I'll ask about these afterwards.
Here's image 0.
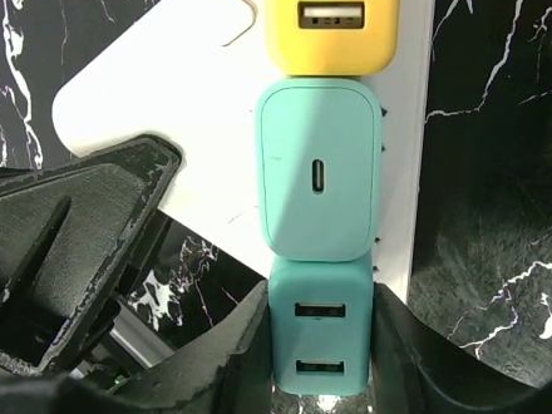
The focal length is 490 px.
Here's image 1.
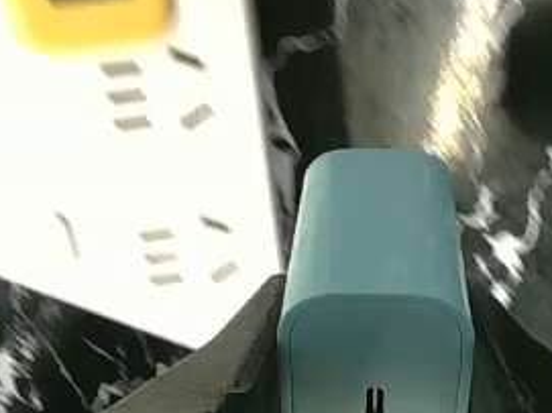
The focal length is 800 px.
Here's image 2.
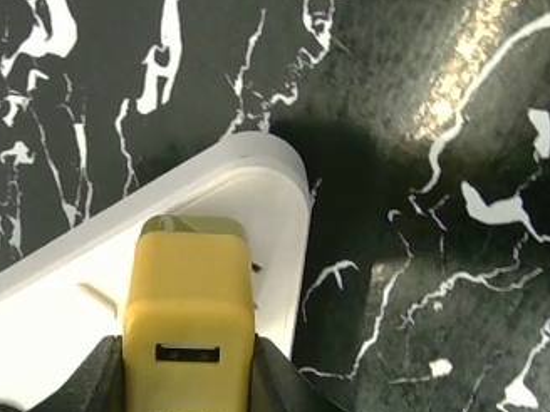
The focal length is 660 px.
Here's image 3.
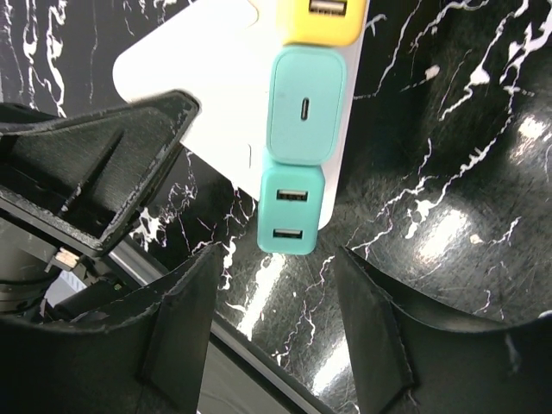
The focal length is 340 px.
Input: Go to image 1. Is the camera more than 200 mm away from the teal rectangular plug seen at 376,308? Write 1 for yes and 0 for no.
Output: 0
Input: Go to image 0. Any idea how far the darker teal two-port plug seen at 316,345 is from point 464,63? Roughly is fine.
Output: 99 mm
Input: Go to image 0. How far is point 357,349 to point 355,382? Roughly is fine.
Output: Roughly 10 mm.
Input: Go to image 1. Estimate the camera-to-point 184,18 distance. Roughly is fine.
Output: The camera is 174 mm from point 184,18.
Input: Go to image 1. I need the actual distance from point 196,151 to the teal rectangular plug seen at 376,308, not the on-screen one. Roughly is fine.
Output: About 89 mm, straight-line.
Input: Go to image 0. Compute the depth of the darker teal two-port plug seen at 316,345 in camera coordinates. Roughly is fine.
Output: I'd say 125 mm.
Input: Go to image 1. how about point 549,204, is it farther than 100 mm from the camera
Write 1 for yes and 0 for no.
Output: 1
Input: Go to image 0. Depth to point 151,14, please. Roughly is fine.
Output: The depth is 143 mm.
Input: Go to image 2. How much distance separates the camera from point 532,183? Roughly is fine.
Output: The camera is 159 mm from point 532,183.
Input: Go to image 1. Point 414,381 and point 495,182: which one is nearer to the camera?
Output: Point 414,381 is nearer.
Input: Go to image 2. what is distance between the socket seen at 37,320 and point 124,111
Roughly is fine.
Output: It's about 83 mm.
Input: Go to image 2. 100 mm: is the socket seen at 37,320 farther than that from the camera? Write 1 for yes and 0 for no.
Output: 1
